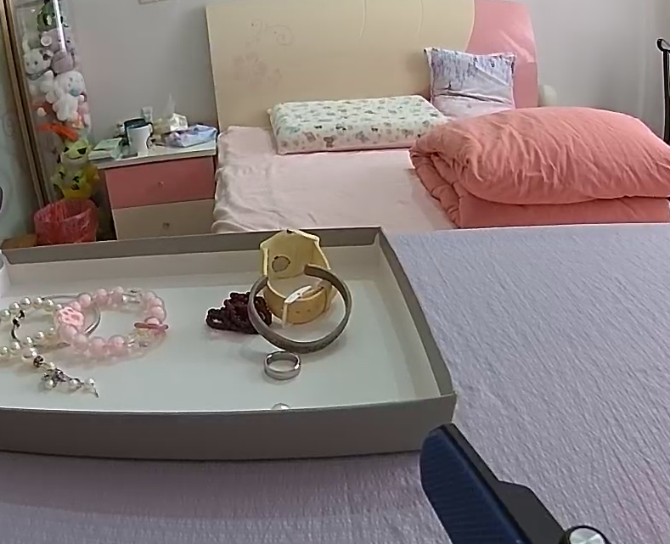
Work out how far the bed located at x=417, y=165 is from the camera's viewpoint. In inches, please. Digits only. 63.0
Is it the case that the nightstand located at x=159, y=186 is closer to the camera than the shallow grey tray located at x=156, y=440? No.
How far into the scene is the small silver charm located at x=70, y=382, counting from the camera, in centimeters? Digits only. 28.3
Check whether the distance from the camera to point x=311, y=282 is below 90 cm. Yes.
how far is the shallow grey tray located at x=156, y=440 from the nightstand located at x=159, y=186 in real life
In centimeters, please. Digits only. 184.7
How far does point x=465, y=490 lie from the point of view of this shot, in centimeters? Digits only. 9.3
